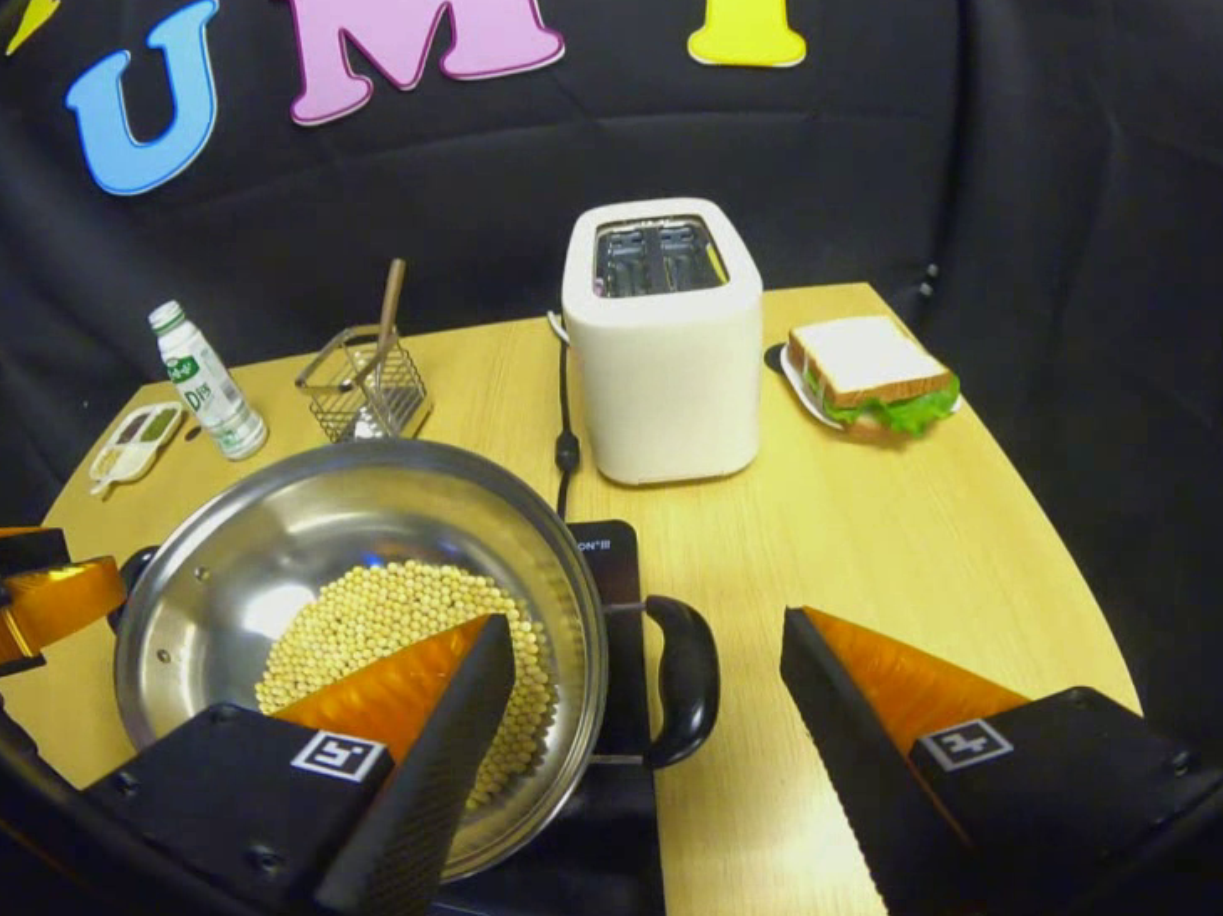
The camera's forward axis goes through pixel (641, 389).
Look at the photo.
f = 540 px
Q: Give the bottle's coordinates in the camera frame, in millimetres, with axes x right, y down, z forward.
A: (-452, 0, 434)
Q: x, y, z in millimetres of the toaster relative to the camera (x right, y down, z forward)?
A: (11, 13, 349)
